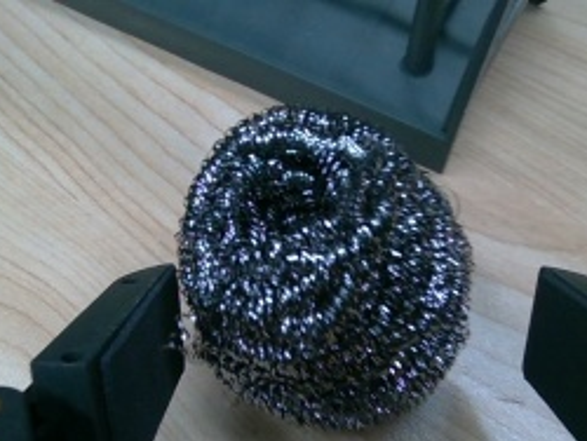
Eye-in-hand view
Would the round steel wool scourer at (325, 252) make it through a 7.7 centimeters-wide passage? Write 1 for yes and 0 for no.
1
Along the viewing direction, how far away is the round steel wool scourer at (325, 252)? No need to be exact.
8 centimeters
